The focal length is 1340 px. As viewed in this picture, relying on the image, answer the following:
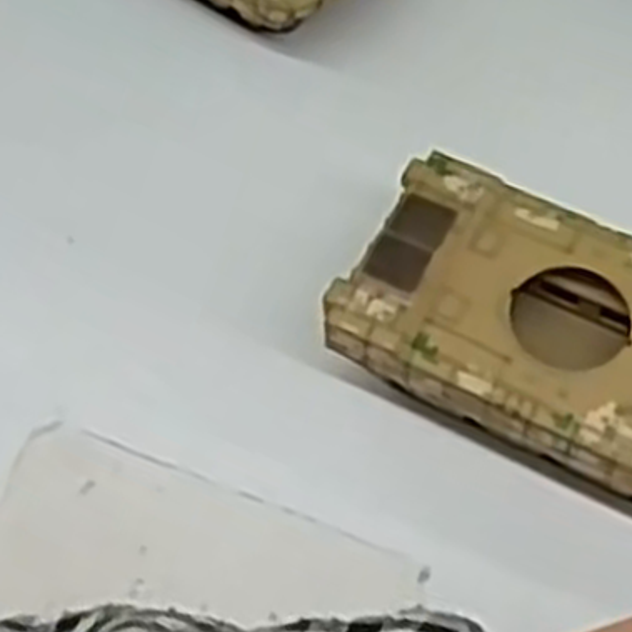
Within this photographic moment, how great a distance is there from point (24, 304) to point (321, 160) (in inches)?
3.13

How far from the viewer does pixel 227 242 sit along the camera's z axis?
32.0cm

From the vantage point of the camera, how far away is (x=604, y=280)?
0.918ft

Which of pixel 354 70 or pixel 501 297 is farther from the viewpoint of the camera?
pixel 354 70

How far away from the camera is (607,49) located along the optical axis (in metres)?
0.35

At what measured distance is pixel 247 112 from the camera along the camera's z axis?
339 millimetres

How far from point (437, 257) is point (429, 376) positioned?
26 mm

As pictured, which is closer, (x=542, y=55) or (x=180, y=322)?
(x=180, y=322)

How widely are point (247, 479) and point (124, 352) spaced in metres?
0.04

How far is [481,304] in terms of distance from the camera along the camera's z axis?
0.28 metres

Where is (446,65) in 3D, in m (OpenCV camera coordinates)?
(0.034, -0.065, 0.344)

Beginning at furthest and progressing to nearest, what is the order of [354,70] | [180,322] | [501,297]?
[354,70] → [180,322] → [501,297]

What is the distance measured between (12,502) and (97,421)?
2.5 centimetres

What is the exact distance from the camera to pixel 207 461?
0.29 meters

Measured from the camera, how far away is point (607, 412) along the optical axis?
26.4cm

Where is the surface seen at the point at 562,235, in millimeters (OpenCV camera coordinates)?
(53, -17, 285)

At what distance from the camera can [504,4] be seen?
0.35 metres

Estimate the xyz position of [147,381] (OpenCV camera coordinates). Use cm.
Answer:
(-3.7, 1.4, 30.2)

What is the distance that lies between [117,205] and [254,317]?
0.152 feet

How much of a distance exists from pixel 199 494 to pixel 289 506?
0.02 m

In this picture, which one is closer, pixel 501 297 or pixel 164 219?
pixel 501 297

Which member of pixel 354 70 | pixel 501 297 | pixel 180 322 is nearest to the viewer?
pixel 501 297

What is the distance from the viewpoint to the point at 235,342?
1.009ft
